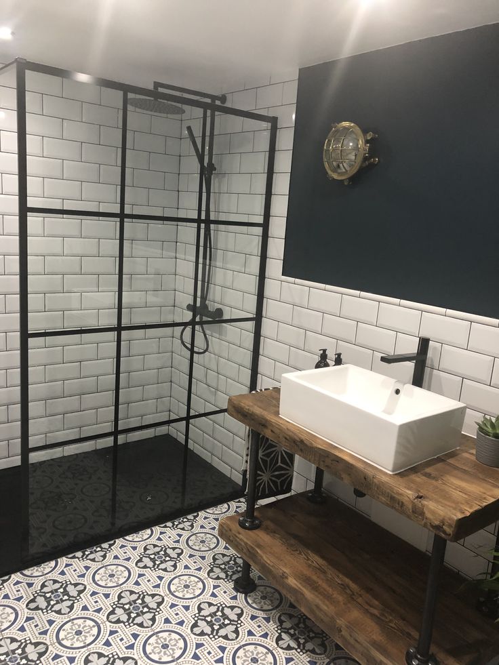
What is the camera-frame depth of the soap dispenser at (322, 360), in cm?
263.9
